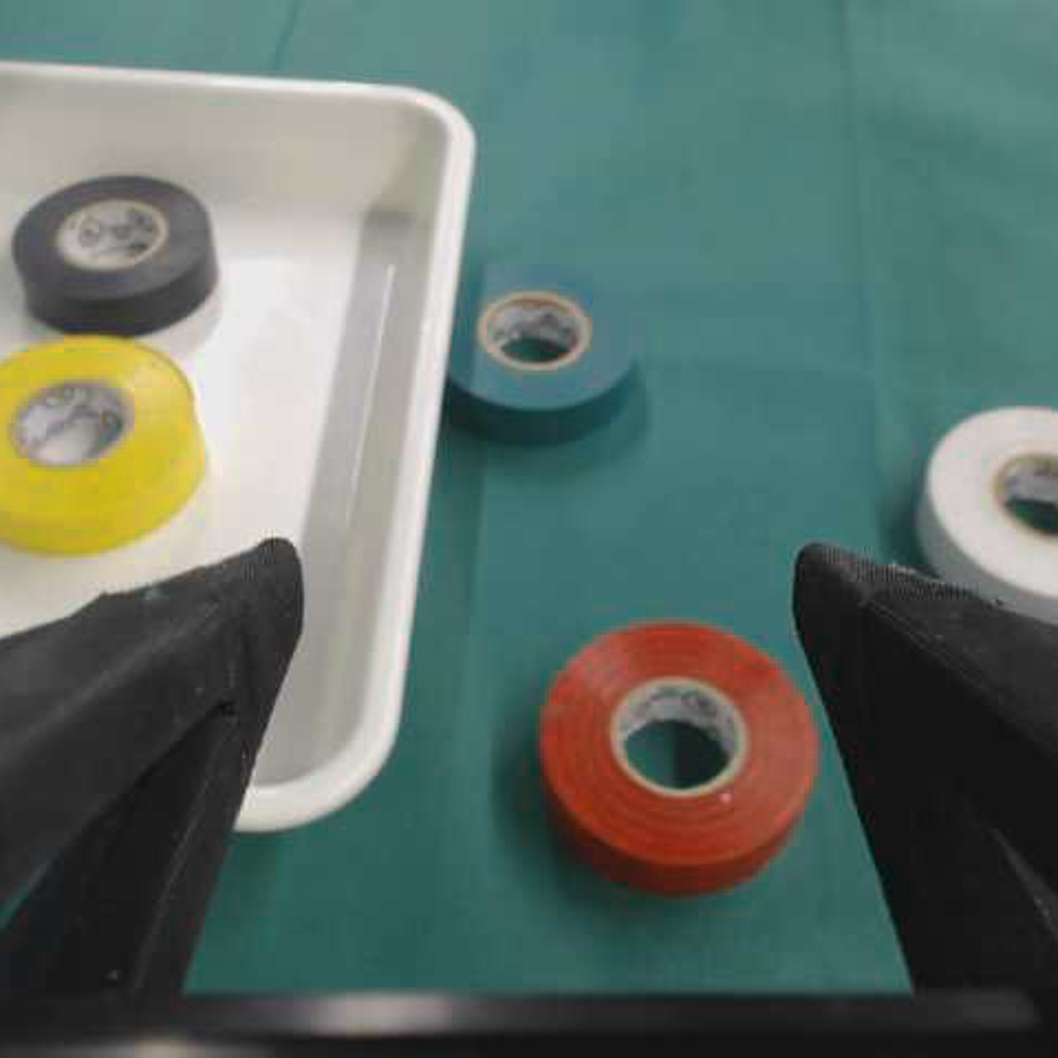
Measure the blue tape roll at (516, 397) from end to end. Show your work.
Actual span ≈ 5.8 cm
Opposite edges: (463, 330), (625, 396)
Span in pixels = √((625 − 463)² + (396 − 330)²) = 175 px
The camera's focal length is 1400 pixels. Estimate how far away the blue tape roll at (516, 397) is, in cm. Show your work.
Distance = focal length × actual span ÷ span in pixels = 1400 × 5.8 ÷ 175 = 46.4 cm
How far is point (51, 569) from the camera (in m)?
0.421
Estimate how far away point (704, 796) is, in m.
0.362
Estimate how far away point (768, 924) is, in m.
0.363
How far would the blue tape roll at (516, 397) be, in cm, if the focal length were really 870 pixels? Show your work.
Distance = focal length × actual span ÷ span in pixels = 870 × 5.8 ÷ 175 = 28.8 cm
